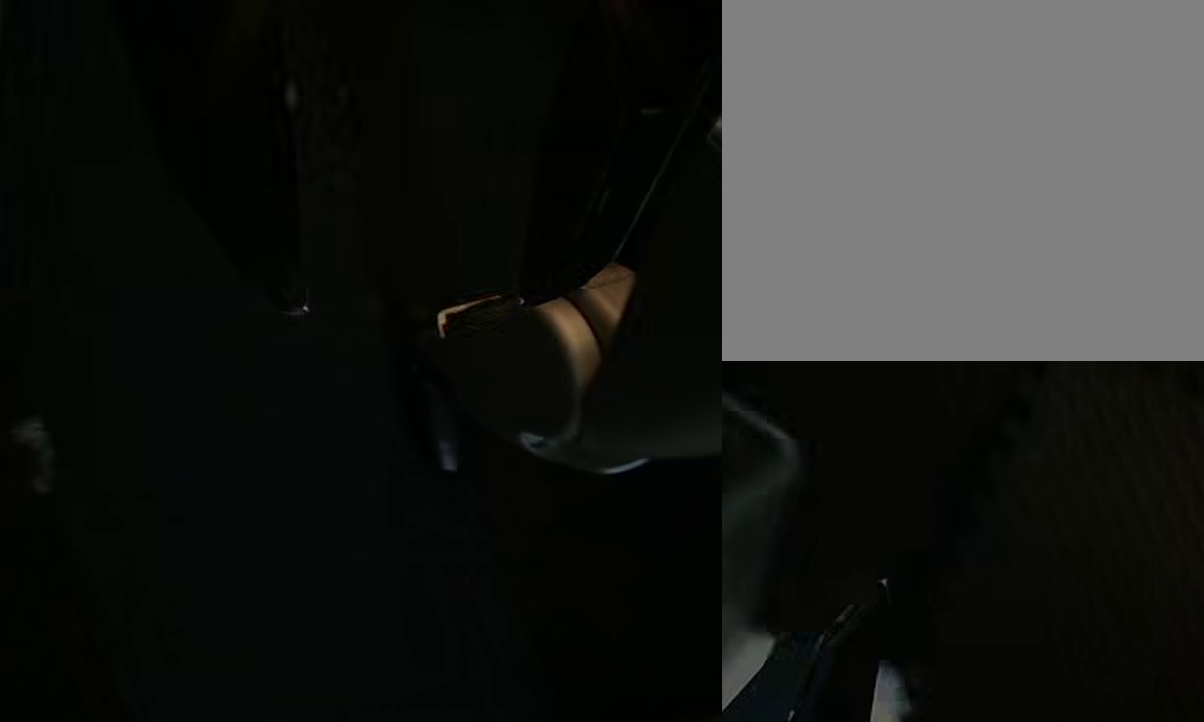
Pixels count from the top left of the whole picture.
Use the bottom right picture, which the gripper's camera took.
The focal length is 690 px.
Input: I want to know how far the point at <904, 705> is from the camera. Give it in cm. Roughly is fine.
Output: 90 centimetres
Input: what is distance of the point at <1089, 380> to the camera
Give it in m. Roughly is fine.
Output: 0.77 metres
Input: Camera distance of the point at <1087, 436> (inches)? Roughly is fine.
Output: 31 inches
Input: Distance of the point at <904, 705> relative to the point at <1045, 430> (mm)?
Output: 393 millimetres
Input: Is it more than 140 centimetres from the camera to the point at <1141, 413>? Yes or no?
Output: no
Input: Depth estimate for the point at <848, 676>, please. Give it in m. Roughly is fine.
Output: 0.09 metres
